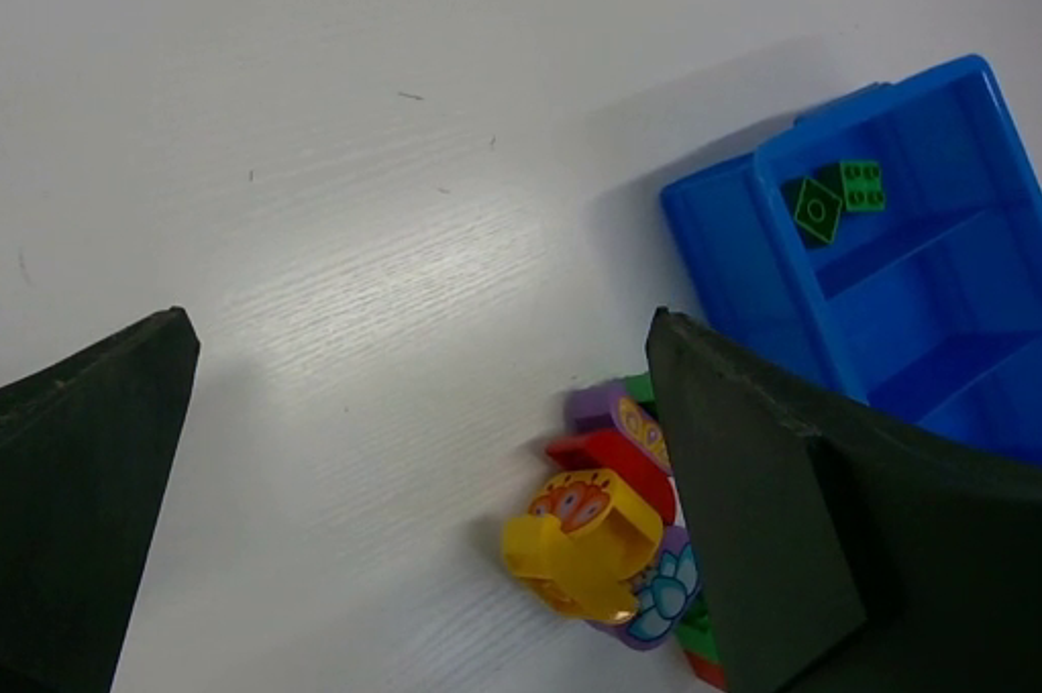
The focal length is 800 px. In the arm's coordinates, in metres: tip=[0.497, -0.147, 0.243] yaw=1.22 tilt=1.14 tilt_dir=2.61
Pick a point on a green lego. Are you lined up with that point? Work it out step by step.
Green lego: pixel (816, 206)
Going straight down, the gripper lands at: (253, 381)
Error right in the image: about 0.319 m
Error up in the image: about 0.103 m
Image right, in the arm's axes = (cos(yaw), sin(yaw)) = (cos(1.22), sin(1.22)) = (0.344, 0.939)
Image up, in the arm's axes = (-sin(yaw), cos(yaw)) = (-0.939, 0.344)
Move = error right * image right + error up * image up = 0.319 * (0.344, 0.939) + 0.103 * (-0.939, 0.344) = (0.013, 0.335) m
Target = tip + move = (0.497, -0.147) + (0.013, 0.335) = (0.510, 0.188) m
Length of the move = sqrt(0.013^2 + 0.335^2) = 0.335 m
Lined up (within 0.02 m)? 0.335 >= 0.02, so no
